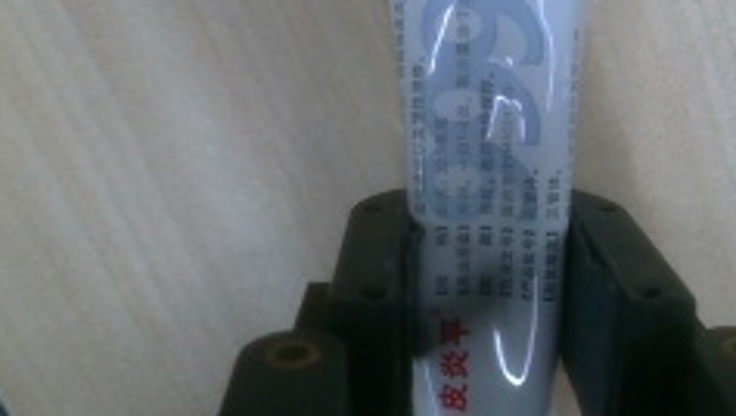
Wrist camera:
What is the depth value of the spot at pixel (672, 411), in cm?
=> About 7.0 centimetres.
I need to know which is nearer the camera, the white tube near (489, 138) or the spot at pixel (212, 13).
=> The white tube near (489, 138).
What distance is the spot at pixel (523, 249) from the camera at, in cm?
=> About 8.2 centimetres.
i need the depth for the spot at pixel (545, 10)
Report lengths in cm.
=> About 7.3 centimetres.
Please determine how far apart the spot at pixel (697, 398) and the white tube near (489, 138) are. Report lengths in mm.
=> About 36 millimetres.
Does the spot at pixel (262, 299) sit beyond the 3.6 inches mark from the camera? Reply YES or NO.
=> YES.
